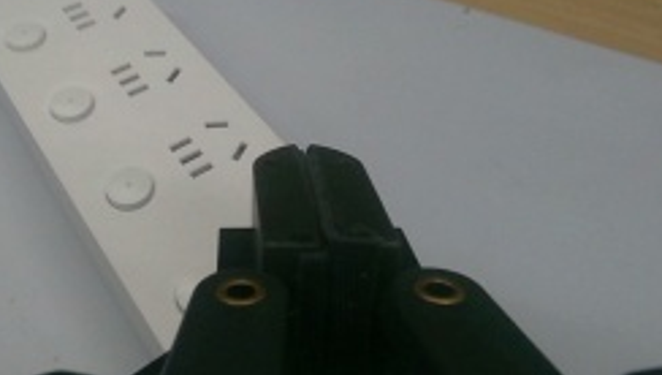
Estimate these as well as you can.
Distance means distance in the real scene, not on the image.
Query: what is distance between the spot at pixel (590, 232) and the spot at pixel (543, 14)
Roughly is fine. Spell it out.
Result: Fifteen centimetres
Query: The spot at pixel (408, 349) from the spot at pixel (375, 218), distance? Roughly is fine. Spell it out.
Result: Two centimetres
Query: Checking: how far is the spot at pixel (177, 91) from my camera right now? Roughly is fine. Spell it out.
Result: Twenty centimetres
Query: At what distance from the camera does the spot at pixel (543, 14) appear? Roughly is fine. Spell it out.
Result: Thirty-three centimetres
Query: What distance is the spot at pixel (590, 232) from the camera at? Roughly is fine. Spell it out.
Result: Twenty-three centimetres
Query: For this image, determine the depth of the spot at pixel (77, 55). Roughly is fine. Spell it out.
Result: Twenty centimetres
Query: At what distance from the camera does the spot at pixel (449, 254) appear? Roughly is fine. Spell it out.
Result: Twenty-two centimetres
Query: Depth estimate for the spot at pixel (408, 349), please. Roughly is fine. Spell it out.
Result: Seven centimetres
